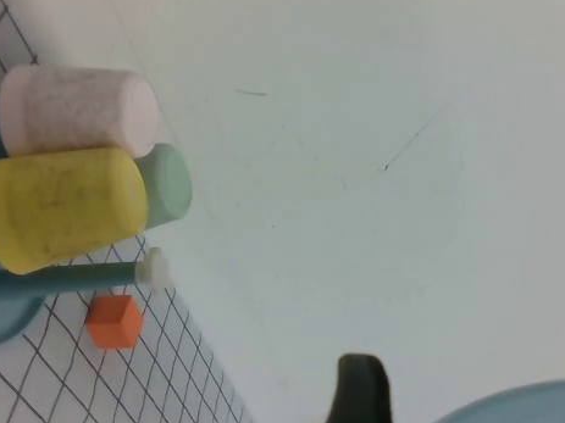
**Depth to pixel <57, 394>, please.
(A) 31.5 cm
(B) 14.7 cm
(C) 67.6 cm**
C

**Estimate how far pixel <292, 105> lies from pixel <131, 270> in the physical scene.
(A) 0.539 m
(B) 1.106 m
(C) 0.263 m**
C

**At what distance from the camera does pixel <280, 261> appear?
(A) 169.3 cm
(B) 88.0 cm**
B

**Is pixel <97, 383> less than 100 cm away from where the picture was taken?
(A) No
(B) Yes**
B

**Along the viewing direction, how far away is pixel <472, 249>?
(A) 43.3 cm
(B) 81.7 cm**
B

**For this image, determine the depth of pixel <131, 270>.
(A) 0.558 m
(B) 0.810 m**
A

